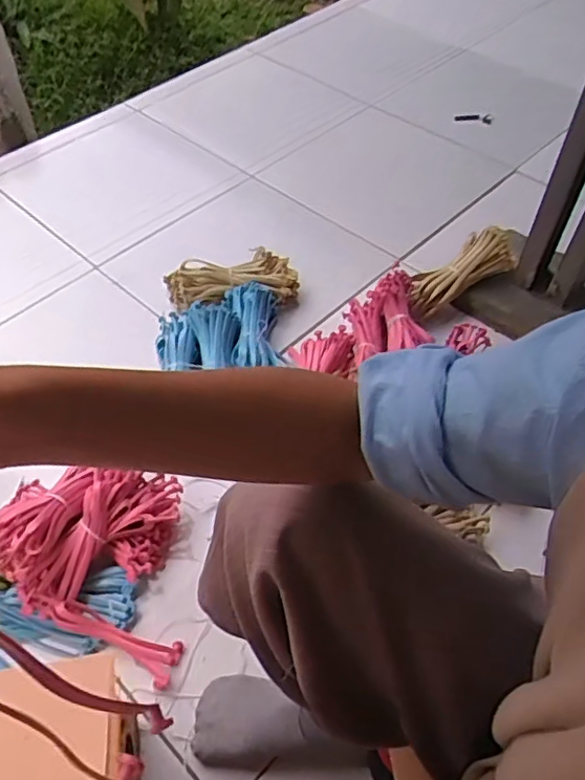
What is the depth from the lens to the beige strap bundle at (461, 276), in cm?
104.7
